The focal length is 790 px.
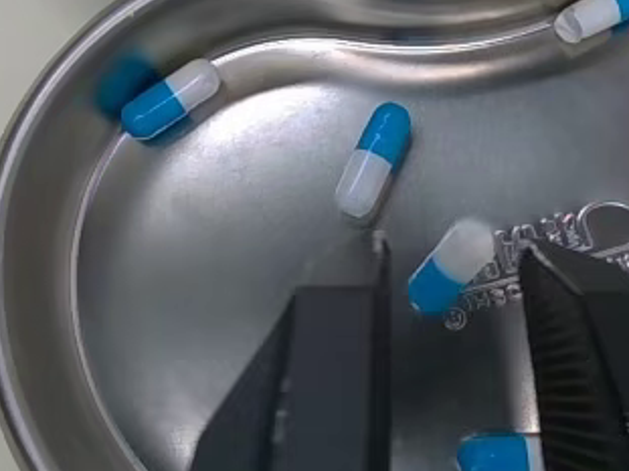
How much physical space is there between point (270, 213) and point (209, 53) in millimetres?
31

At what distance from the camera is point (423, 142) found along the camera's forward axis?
0.144 m

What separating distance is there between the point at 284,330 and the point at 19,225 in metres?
0.065

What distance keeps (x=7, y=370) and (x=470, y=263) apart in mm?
74

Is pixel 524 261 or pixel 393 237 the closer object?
pixel 524 261

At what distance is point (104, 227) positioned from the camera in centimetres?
14.3

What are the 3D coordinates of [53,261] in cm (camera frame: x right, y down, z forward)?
(-4.3, 0.4, 13.6)

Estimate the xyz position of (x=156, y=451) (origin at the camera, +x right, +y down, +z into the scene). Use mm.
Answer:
(-26, 35, 135)

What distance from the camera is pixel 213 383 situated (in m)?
0.139

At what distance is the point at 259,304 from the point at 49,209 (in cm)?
3.9

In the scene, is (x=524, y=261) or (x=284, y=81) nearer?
(x=524, y=261)

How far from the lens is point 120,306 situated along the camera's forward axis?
0.141m

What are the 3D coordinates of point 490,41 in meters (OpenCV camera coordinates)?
(0.033, -0.036, 0.144)

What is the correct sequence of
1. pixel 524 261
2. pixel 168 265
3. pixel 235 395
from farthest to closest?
1. pixel 168 265
2. pixel 524 261
3. pixel 235 395

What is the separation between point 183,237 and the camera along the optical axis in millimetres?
146

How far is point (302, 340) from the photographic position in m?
0.076

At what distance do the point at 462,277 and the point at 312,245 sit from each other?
0.028 m

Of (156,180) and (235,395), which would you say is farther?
(156,180)

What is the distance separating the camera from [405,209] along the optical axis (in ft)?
0.467

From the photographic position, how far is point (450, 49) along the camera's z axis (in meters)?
0.145

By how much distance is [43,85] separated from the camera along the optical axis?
5.02 inches

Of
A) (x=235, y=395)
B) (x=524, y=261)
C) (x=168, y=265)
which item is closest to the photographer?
(x=235, y=395)

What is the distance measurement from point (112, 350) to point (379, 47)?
0.236 ft
